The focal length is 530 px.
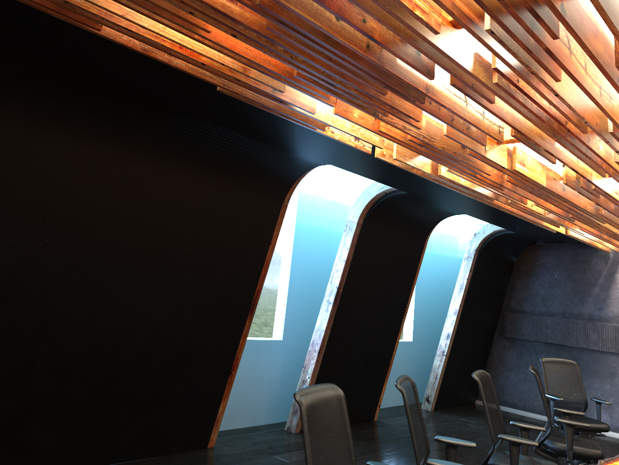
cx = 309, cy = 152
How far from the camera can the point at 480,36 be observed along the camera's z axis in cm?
234

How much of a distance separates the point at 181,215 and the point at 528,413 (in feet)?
25.8

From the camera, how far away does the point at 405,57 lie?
2.65m

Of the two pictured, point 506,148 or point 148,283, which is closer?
point 506,148

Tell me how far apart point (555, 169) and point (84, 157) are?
173 inches

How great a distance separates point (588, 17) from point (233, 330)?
461 cm

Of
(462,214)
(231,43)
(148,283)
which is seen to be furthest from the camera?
(462,214)

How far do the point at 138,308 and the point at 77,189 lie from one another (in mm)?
1287

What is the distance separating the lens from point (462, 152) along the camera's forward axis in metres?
4.35

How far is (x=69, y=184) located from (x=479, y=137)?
10.5 feet

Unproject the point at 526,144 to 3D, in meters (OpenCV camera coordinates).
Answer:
(1.52, -0.06, 3.73)

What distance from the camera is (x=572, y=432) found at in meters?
5.08

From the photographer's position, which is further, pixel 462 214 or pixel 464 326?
pixel 464 326

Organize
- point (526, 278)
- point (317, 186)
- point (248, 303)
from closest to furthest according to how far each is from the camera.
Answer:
point (248, 303), point (317, 186), point (526, 278)

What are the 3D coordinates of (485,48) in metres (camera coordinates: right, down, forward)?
(0.94, -0.56, 2.85)

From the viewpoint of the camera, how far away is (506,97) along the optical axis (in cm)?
300

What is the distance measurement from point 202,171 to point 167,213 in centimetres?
50

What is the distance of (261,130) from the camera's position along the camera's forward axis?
15.0 ft

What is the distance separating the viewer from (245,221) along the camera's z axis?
18.1ft

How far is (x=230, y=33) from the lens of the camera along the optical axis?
2.57m

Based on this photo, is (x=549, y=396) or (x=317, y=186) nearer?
(x=549, y=396)

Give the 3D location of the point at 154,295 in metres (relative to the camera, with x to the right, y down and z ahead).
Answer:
(-1.44, 1.33, 4.94)

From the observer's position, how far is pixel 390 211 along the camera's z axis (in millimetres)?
7053
